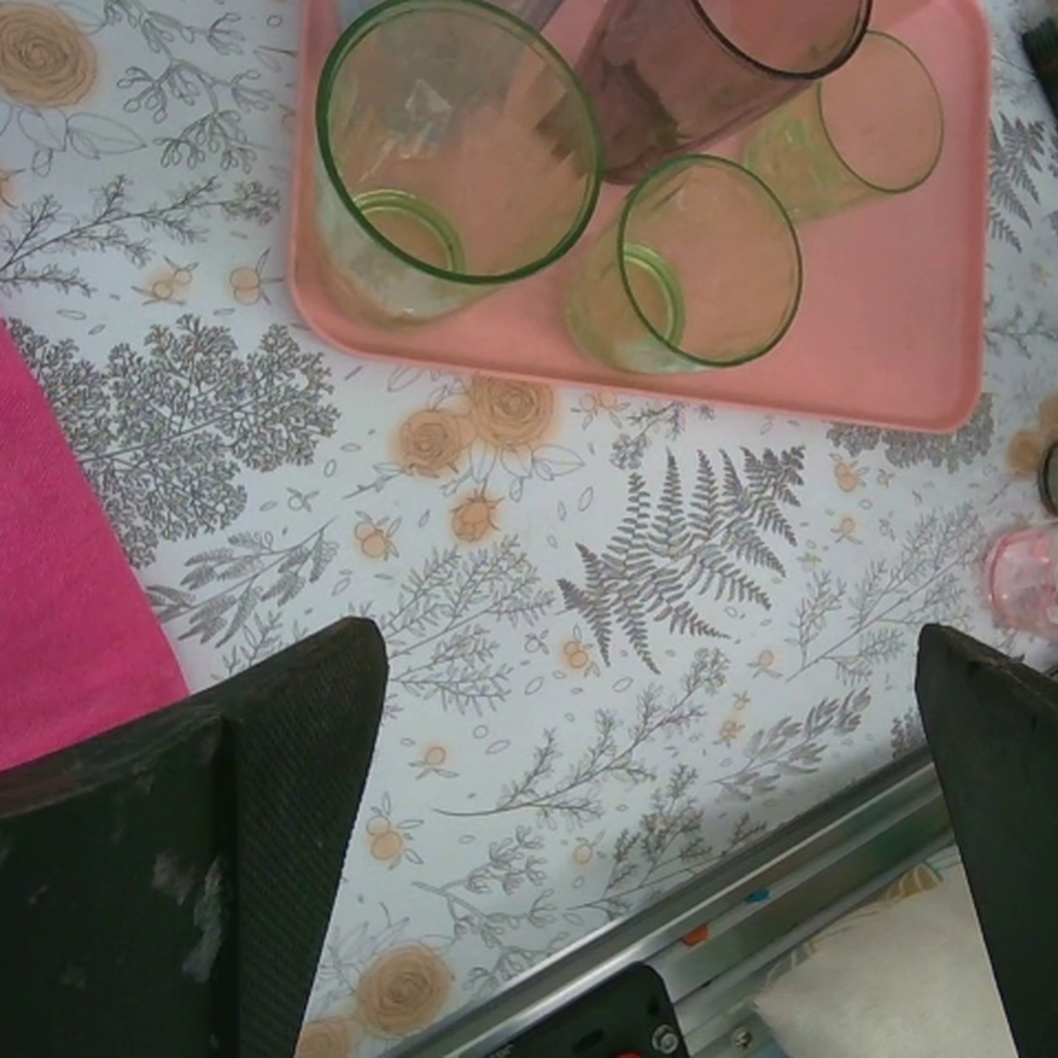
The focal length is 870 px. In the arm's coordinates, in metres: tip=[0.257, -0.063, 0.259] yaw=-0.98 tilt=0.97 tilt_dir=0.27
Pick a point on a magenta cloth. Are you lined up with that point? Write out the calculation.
Magenta cloth: pixel (58, 655)
Going straight down, the gripper lands at: (411, 588)
Error right in the picture: about -0.128 m
Error up in the picture: about -0.022 m
Picture right, in the arm's axes = (cos(yaw), sin(yaw)) = (cos(-0.98), sin(-0.98)) = (0.557, -0.830)
Picture up, in the arm's axes = (-sin(yaw), cos(yaw)) = (0.830, 0.557)
Move = error right * picture right + error up * picture up = -0.128 * (0.557, -0.830) + (-0.022) * (0.830, 0.557) = (-0.090, 0.094) m
New position = tip + move = (0.257, -0.063) + (-0.090, 0.094) = (0.167, 0.031) m
Distance to move = sqrt((-0.090)^2 + 0.094^2) = 0.130 m
Lined up (within 0.02 m)? 0.130 >= 0.02, so no
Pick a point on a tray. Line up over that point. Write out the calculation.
Tray: pixel (880, 351)
Going straight down, the gripper lands at: (411, 588)
Error right in the picture: about 0.259 m
Error up in the picture: about 0.131 m
Picture right, in the arm's axes = (cos(yaw), sin(yaw)) = (cos(-0.98), sin(-0.98)) = (0.557, -0.830)
Picture up, in the arm's axes = (-sin(yaw), cos(yaw)) = (0.830, 0.557)
Move = error right * picture right + error up * picture up = 0.259 * (0.557, -0.830) + 0.131 * (0.830, 0.557) = (0.253, -0.142) m
New position = tip + move = (0.257, -0.063) + (0.253, -0.142) = (0.510, -0.205) m
Distance to move = sqrt(0.253^2 + (-0.142)^2) = 0.290 m
Lined up to begin with (within 0.02 m)? 0.290 >= 0.02, so no
